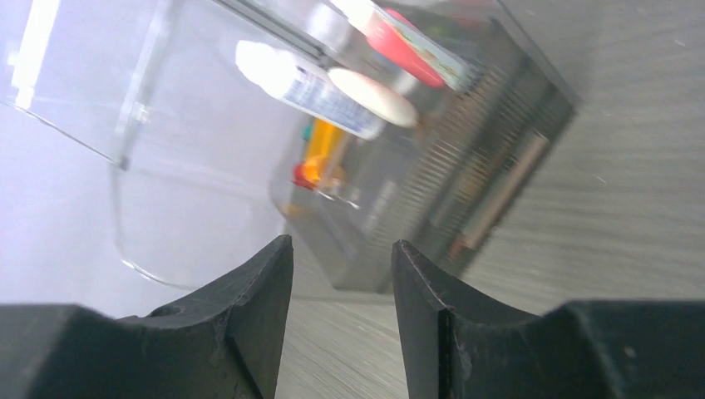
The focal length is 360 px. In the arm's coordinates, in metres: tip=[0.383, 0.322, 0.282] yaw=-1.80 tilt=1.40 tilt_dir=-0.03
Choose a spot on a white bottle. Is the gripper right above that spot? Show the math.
White bottle: pixel (289, 78)
Going straight down, the gripper lands at: (573, 308)
Error right in the picture ≈ -0.100 m
Error up in the picture ≈ 0.183 m
Picture right, in the arm's axes = (cos(yaw), sin(yaw)) = (cos(-1.80), sin(-1.80)) = (-0.227, -0.974)
Picture up, in the arm's axes = (-sin(yaw), cos(yaw)) = (0.974, -0.227)
Move = error right · picture right + error up · picture up = -0.100 · (-0.227, -0.974) + 0.183 · (0.974, -0.227) = (0.201, 0.056) m
Goal = tip + move = (0.383, 0.322) + (0.201, 0.056) = (0.584, 0.378) m
Distance to move = √(0.201² + 0.056²) = 0.209 m
Lined up (within 0.02 m)? 0.209 ≥ 0.02, so no
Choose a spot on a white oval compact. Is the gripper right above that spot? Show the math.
White oval compact: pixel (361, 87)
Going straight down, the gripper lands at: (573, 308)
Error right in the picture ≈ -0.048 m
Error up in the picture ≈ 0.158 m
Picture right, in the arm's axes = (cos(yaw), sin(yaw)) = (cos(-1.80), sin(-1.80)) = (-0.227, -0.974)
Picture up, in the arm's axes = (-sin(yaw), cos(yaw)) = (0.974, -0.227)
Move = error right · picture right + error up · picture up = -0.048 · (-0.227, -0.974) + 0.158 · (0.974, -0.227) = (0.165, 0.011) m
Goal = tip + move = (0.383, 0.322) + (0.165, 0.011) = (0.548, 0.333) m
Distance to move = √(0.165² + 0.011²) = 0.165 m
Lined up (within 0.02 m)? 0.165 ≥ 0.02, so no
